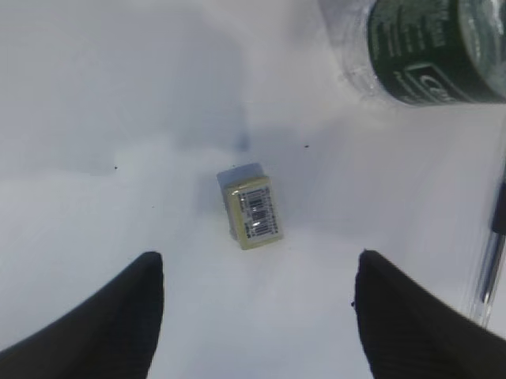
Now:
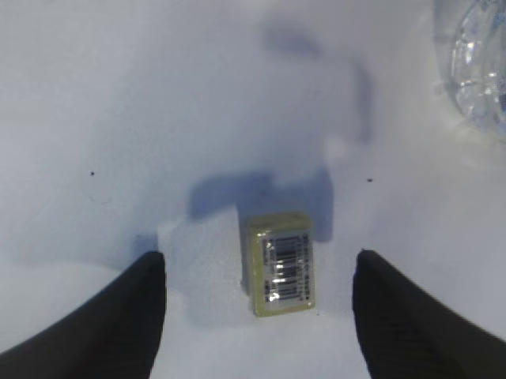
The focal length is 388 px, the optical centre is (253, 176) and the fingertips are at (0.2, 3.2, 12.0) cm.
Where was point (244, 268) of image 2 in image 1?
[230, 220]
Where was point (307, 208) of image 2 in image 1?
[266, 171]
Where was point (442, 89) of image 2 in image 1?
[343, 77]
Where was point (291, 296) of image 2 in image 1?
[265, 232]
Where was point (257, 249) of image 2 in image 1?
[235, 203]
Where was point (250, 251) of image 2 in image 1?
[232, 208]
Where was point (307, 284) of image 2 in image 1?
[274, 222]
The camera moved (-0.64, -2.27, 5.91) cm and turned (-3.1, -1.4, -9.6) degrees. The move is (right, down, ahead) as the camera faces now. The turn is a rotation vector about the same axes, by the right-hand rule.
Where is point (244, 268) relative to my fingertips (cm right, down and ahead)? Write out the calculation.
In image 1: (230, 220)
Lens distortion: small
Without the rotation = (230, 220) rotated by (3.1, 1.4, 9.6) degrees = (234, 195)
Parallax in y = 195 - 268 = -73 px
Pixels from centre = 195 - 176 = 19 px
Depth = (focal length × move down - pixels from centre × move ahead) / parallax = (388 × (-2.27) - 19 × 5.91) / (-73) = (-880.76 - 112.29) / (-73) = -993.05 / (-73) = 13.6 cm
Right of the camera = (x - centre x) × depth / focal length = (244 - 253) × 13.6 / 388 = -0.3 cm
Down from the camera = (y - centre y) × depth / focal length = (268 - 176) × 13.6 / 388 = 3.2 cm
From the fingertips = (right, down, depth) - fingertips = (-0.3, 3.2, 13.6) - (0.2, 3.2, 12.0) = (-0.5, 0.0, 1.6) cm
Is that point where the fingertips would close? maybe
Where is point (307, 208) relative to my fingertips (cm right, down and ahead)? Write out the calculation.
In image 1: (266, 171)
Lens distortion: small
Without the rotation = (266, 171) rotated by (3.1, 1.4, 9.6) degrees = (278, 153)
Parallax in y = 153 - 208 = -55 px
Pixels from centre = 153 - 176 = -23 px
Depth = (focal length × move down - pixels from centre × move ahead) / parallax = (388 × (-2.27) - (-23) × 5.91) / (-55) = (-880.76 - (-135.93)) / (-55) = -744.83 / (-55) = 13.5 cm
Right of the camera = (x - centre x) × depth / focal length = (307 - 253) × 13.5 / 388 = 1.9 cm
Down from the camera = (y - centre y) × depth / focal length = (208 - 176) × 13.5 / 388 = 1.1 cm
From the fingertips = (right, down, depth) - fingertips = (1.9, 1.1, 13.5) - (0.2, 3.2, 12.0) = (1.7, -2.1, 1.5) cm
Is that point where the fingertips would close? no
